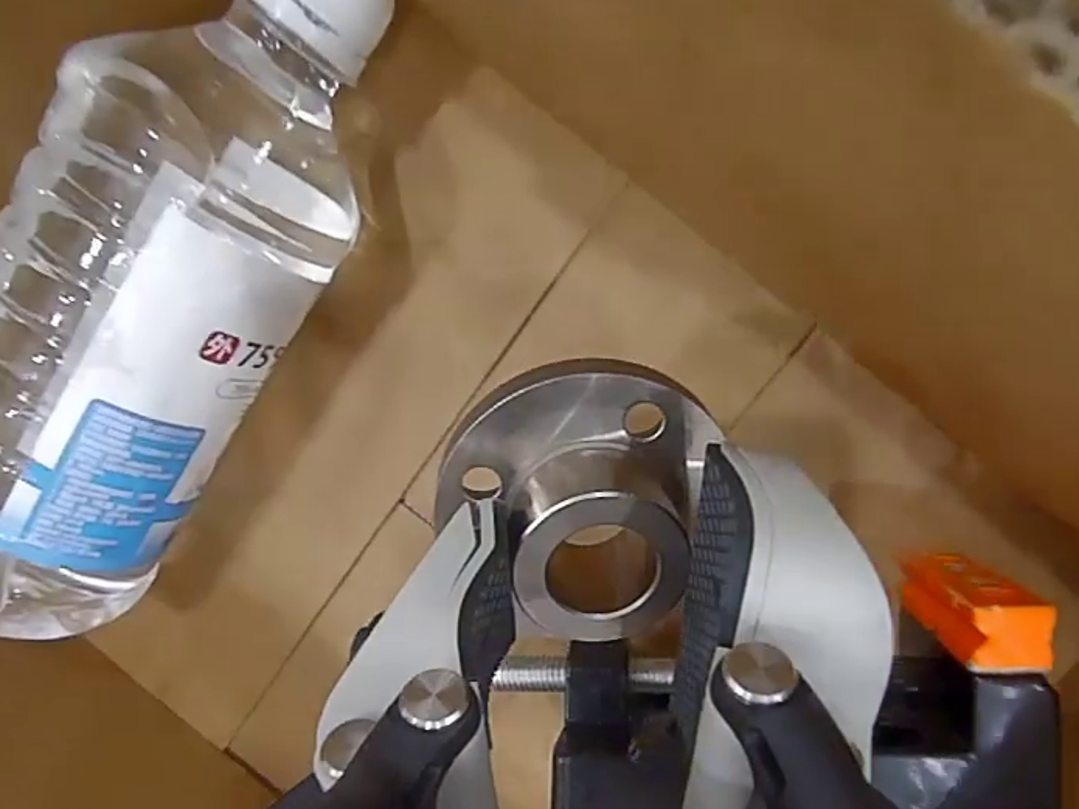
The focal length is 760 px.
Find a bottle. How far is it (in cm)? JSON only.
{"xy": [126, 295], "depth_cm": 15.6}
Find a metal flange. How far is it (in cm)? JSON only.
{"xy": [559, 426], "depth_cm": 14.8}
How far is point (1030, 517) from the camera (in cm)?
20.8
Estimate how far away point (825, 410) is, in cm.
20.8
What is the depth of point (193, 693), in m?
0.238
